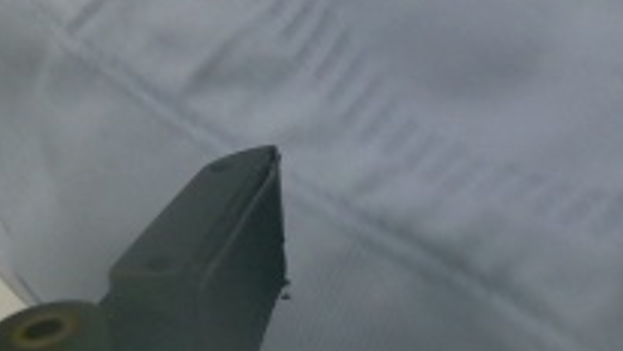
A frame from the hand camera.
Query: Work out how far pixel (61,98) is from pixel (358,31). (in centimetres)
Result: 6.9 centimetres.
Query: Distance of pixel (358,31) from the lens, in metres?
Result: 0.148 metres.
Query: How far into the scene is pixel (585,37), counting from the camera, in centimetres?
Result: 13.5 centimetres.
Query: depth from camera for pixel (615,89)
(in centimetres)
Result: 12.4 centimetres.
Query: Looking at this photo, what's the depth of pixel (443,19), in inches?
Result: 5.8 inches.
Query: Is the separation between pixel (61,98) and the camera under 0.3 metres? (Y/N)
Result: Y.
